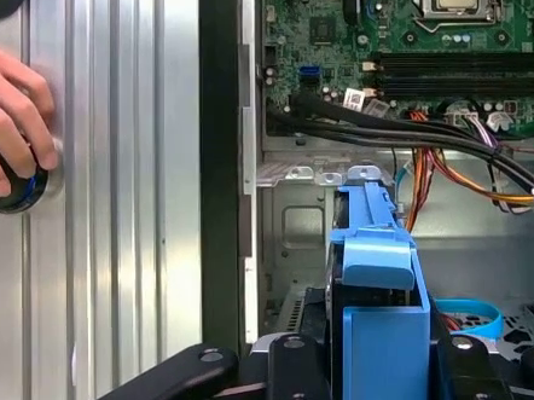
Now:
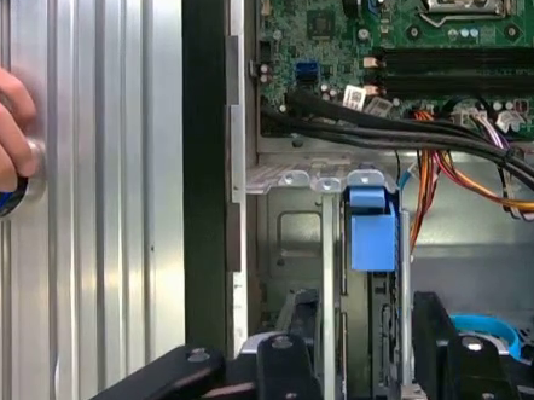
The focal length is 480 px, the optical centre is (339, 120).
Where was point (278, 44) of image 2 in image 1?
[282, 48]
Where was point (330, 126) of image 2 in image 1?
[331, 125]
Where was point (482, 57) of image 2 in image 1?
[473, 61]
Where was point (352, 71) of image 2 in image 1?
[352, 74]
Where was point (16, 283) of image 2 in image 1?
[35, 273]
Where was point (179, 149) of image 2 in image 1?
[189, 147]
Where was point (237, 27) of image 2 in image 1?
[248, 36]
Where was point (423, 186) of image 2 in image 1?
[417, 182]
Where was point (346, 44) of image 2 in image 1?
[346, 48]
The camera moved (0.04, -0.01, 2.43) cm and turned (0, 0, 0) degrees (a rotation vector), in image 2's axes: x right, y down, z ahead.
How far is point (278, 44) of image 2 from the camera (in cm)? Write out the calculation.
Same point in image 1: (282, 48)
Lens distortion: small
Without the rotation = (282, 48) rotated by (0, 0, 0) degrees = (282, 48)
Parallax in x = 282 − 278 = 4 px, too small to triangulate
Depth ≈ 36.5 cm
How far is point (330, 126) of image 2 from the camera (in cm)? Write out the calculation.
Same point in image 1: (331, 125)
Lens distortion: small
Without the rotation = (331, 125) rotated by (0, 0, 0) degrees = (331, 125)
Parallax in x = 331 − 330 = 1 px, too small to triangulate
Depth ≈ 30.1 cm
